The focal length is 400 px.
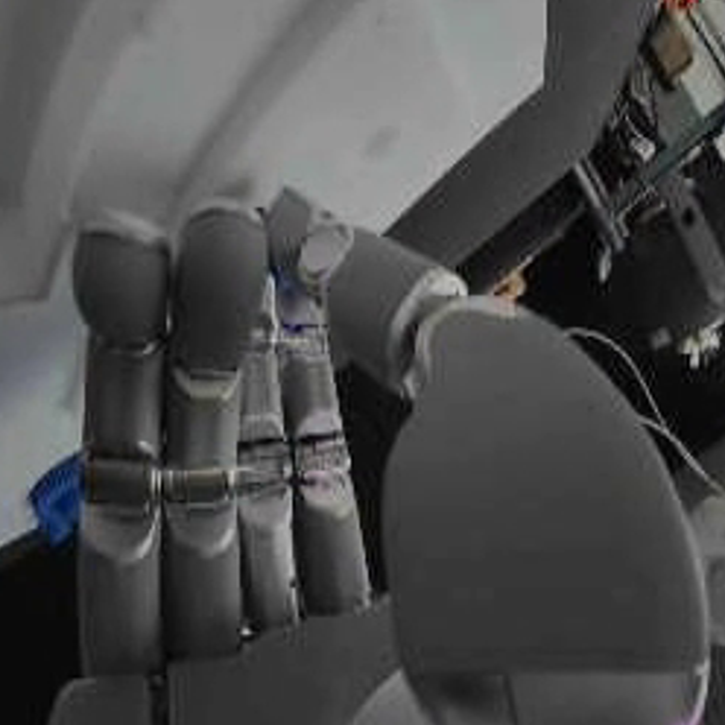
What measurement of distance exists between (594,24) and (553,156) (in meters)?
0.225

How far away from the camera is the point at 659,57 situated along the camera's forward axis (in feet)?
2.426

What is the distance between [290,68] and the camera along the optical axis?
0.085m

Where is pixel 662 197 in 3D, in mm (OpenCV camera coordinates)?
(796, -360, 834)

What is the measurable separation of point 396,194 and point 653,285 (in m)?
1.132

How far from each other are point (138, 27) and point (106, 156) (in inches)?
1.05

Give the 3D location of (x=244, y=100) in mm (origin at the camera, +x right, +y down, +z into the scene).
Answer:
(-29, -52, 87)

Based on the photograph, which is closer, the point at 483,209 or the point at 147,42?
the point at 147,42

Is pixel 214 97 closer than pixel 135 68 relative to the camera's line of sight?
No

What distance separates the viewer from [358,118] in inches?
4.70

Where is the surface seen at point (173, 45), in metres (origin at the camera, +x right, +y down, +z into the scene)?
(-0.037, -0.050, 0.063)

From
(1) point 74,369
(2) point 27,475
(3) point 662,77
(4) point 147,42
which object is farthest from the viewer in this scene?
(3) point 662,77

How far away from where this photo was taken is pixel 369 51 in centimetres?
9.6

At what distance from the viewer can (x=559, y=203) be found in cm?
115.4

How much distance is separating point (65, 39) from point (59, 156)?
0.072ft

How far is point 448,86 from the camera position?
13.9 centimetres

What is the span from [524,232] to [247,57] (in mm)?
1304

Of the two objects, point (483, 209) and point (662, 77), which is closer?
point (483, 209)

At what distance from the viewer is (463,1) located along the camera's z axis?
102 mm

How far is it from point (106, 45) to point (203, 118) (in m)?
0.032

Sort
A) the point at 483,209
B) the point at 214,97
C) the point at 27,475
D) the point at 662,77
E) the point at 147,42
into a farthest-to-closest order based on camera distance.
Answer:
the point at 662,77 > the point at 483,209 > the point at 27,475 > the point at 214,97 > the point at 147,42

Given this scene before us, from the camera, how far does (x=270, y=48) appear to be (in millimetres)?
79

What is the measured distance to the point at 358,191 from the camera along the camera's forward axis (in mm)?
168
